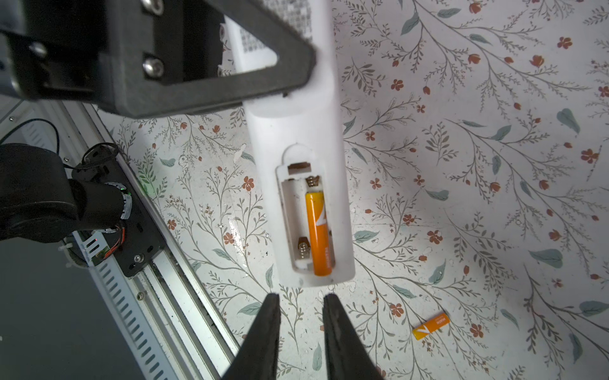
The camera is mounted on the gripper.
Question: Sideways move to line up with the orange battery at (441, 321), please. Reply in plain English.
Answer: With respect to the gripper tips, the lateral displacement of the orange battery at (441, 321) is 16.1 cm right.

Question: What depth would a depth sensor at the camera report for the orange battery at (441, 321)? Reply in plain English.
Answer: Relative to the camera, the orange battery at (441, 321) sits at a depth of 24.4 cm.

